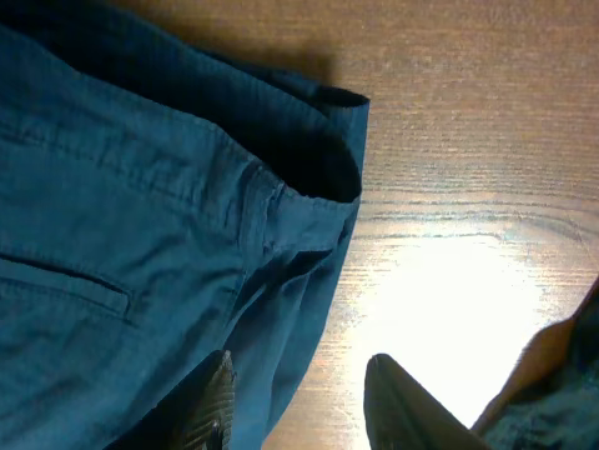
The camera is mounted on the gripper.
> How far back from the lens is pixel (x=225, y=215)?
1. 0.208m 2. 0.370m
1
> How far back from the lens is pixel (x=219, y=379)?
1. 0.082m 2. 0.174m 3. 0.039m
1
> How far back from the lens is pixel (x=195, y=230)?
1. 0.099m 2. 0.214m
2
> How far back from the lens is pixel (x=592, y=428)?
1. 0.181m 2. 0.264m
2
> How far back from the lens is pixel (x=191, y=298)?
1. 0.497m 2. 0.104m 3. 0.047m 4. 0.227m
4
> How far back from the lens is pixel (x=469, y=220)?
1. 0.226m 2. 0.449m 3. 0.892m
1
